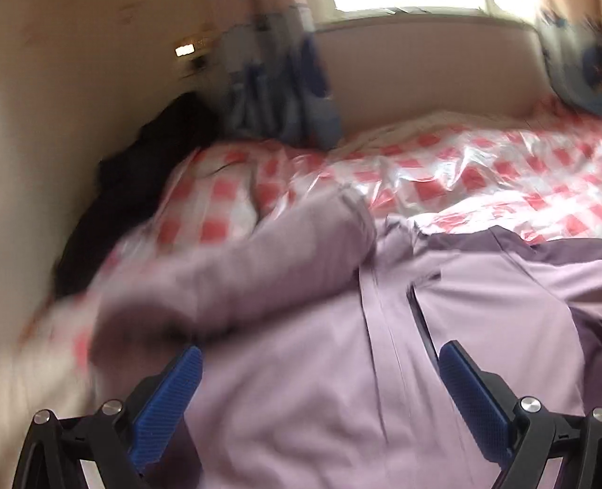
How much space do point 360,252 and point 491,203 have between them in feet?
1.060

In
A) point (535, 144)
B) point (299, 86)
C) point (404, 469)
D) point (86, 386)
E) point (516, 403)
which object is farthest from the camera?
point (299, 86)

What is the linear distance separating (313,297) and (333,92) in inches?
30.34

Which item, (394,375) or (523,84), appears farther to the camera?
(523,84)

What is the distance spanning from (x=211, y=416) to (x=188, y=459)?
2.16 inches

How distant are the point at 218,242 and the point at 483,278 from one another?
19.14 inches

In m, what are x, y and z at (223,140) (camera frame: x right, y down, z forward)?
(-0.231, -0.309, 0.812)

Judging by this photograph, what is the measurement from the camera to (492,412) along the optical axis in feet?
0.205

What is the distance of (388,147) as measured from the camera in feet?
2.546

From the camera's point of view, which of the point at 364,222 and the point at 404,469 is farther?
the point at 364,222

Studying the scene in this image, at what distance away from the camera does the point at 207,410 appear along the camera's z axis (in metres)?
0.240

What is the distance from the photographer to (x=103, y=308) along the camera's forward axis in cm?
23.0

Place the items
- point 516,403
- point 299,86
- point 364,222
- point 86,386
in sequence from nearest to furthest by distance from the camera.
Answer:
point 516,403 → point 86,386 → point 364,222 → point 299,86

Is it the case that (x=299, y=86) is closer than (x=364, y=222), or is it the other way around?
(x=364, y=222)

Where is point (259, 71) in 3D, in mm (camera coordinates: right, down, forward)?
(-131, -528, 777)

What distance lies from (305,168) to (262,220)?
0.189 metres

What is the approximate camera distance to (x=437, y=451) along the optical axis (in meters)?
0.189

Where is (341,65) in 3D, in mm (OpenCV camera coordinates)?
(122, -586, 825)

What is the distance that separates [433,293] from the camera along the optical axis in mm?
355

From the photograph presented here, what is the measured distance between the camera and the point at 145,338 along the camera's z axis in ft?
0.918

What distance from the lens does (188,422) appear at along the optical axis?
229mm

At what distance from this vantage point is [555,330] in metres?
0.218

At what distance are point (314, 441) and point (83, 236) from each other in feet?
2.041
